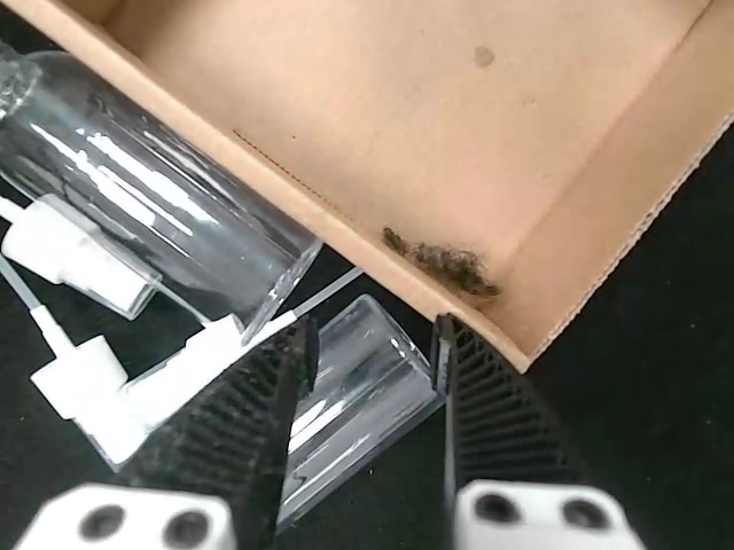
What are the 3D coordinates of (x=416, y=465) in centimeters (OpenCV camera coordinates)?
(2.0, 7.1, 18.8)

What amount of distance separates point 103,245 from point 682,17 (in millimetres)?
196

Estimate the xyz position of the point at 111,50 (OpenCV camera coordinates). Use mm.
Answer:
(-55, -48, 114)

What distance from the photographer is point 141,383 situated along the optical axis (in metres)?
0.167

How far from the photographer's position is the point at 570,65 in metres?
0.173

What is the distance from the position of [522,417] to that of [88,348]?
13.6cm

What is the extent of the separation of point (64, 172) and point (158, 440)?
0.102 metres

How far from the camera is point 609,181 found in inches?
6.01

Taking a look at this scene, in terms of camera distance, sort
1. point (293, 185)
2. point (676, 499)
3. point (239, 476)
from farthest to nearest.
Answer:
point (676, 499) → point (293, 185) → point (239, 476)

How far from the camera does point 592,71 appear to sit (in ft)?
0.569

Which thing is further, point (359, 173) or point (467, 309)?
point (359, 173)

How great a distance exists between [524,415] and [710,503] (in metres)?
0.157

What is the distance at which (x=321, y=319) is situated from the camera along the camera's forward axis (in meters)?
0.177

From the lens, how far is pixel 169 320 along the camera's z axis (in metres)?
0.176

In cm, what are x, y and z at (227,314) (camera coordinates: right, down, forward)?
(-4.2, 1.4, 16.6)

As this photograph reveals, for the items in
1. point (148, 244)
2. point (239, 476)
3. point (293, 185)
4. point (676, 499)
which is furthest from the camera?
point (676, 499)

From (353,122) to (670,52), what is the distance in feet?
0.344

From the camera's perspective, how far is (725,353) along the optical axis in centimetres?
19.0

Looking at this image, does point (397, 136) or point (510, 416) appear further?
point (397, 136)

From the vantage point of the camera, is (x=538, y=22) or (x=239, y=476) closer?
(x=239, y=476)

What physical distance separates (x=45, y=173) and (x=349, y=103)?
94 millimetres

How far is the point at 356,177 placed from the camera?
17.1 centimetres

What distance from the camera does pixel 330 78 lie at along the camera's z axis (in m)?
0.169
